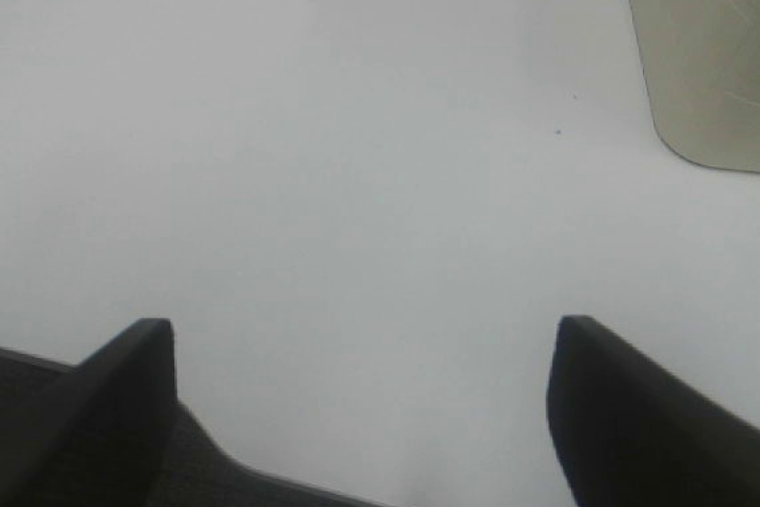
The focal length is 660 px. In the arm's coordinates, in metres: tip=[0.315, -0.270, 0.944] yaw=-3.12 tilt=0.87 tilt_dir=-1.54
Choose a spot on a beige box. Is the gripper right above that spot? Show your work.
Beige box: at (715, 29)
Where the gripper would land: (355, 483)
Gap right in the image ~ 0.191 m
Gap up in the image ~ 0.218 m
Image right, in the arm's axes = (cos(yaw), sin(yaw)) = (cos(-3.12), sin(-3.12)) = (-1.000, -0.022)
Image up, in the arm's axes = (-sin(yaw), cos(yaw)) = (0.022, -1.000)
Move = gap right * image right + gap up * image up = 0.191 * (-1.000, -0.022) + 0.218 * (0.022, -1.000) = (-0.186, -0.222) m
New position = tip + move = (0.315, -0.270) + (-0.186, -0.222) = (0.129, -0.492) m
Length of the move = sqrt((-0.186)**2 + (-0.222)**2) = 0.290 m
Lined up (within 0.02 m)? 0.290 >= 0.02, so no
